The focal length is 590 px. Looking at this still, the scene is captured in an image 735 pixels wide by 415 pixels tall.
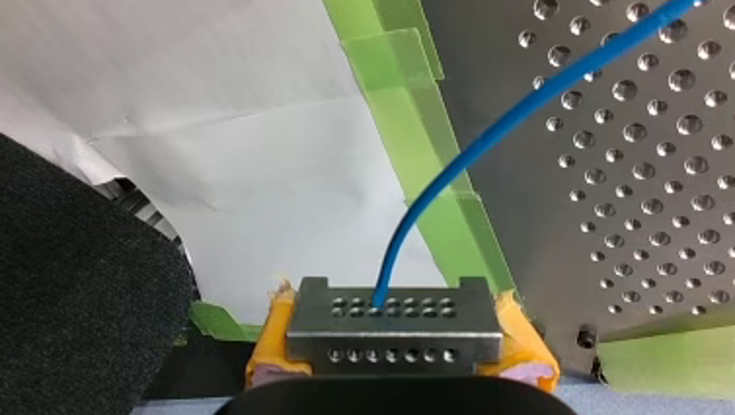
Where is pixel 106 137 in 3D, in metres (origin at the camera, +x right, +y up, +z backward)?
(-0.192, 0.051, -0.442)

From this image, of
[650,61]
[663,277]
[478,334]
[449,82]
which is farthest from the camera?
[663,277]

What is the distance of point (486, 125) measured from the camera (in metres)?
0.27

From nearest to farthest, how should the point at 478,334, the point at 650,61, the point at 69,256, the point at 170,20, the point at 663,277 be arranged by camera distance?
the point at 478,334 < the point at 650,61 < the point at 663,277 < the point at 170,20 < the point at 69,256

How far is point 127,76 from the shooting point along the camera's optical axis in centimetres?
37.4

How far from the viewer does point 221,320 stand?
0.54 m

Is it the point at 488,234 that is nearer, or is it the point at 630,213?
the point at 630,213

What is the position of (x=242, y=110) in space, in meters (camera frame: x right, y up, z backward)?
(-0.071, 0.055, -0.339)

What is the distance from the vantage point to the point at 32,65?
407 millimetres

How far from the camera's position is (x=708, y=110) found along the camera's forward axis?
0.22 m

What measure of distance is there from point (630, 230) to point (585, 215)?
0.84 inches

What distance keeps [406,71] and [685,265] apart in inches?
6.31

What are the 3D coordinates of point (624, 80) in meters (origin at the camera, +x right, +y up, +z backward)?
(0.099, 0.049, -0.227)

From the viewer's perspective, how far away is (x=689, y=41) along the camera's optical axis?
20.8cm

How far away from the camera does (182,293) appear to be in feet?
1.65

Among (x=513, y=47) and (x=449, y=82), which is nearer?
(x=513, y=47)

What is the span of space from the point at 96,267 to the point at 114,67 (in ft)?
0.58

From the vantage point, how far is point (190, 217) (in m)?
0.47

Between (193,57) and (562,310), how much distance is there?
250 millimetres

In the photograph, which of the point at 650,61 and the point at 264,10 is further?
the point at 264,10

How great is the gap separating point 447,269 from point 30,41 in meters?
0.30

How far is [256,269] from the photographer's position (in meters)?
0.46

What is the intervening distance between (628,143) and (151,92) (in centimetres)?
27.9
